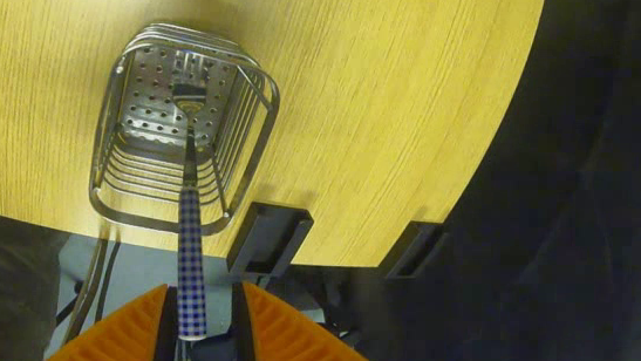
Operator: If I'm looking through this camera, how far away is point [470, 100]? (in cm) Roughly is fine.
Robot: 33 cm
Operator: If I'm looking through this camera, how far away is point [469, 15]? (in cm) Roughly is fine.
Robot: 28 cm
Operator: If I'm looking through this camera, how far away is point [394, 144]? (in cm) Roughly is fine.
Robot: 33 cm
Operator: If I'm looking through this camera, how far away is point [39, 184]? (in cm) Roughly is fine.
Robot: 25 cm
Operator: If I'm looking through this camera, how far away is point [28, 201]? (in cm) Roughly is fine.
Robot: 25 cm
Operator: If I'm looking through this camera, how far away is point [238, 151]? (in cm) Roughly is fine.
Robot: 27 cm
